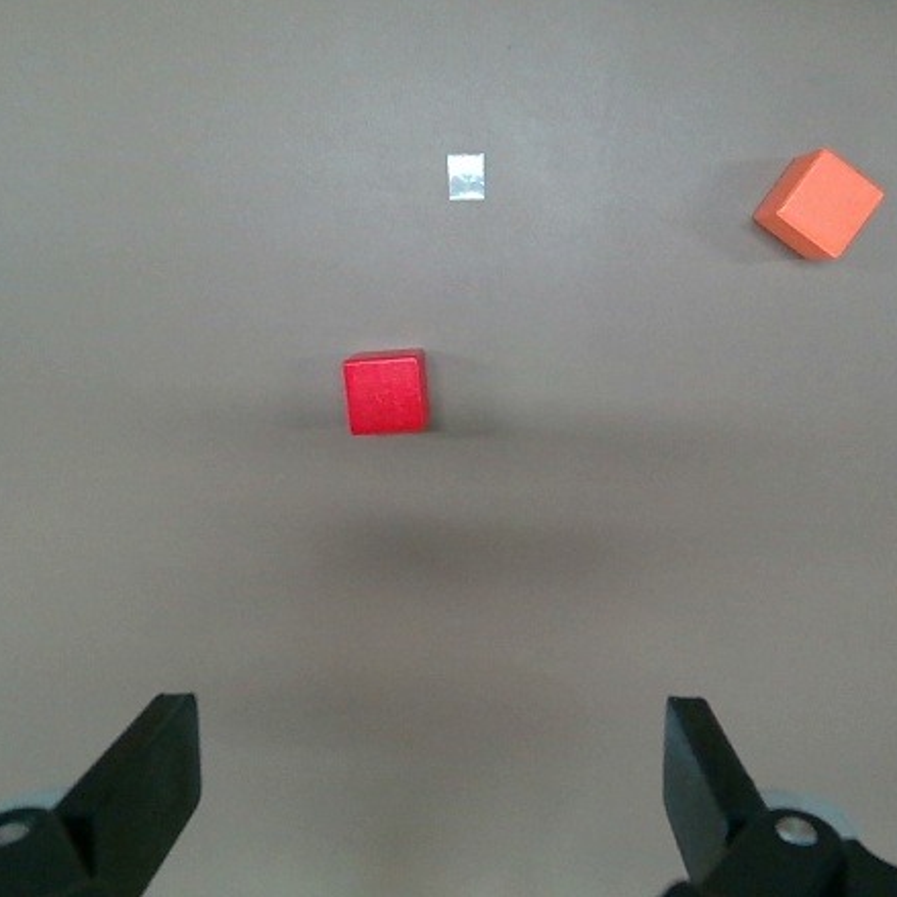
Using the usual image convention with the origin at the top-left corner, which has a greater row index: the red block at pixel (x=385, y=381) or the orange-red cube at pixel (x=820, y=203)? the red block
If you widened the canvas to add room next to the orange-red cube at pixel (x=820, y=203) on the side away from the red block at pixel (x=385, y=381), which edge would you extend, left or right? right
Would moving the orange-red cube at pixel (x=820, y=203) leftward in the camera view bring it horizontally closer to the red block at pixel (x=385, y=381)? yes
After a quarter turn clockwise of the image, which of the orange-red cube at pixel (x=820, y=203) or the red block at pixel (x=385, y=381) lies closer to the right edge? the orange-red cube
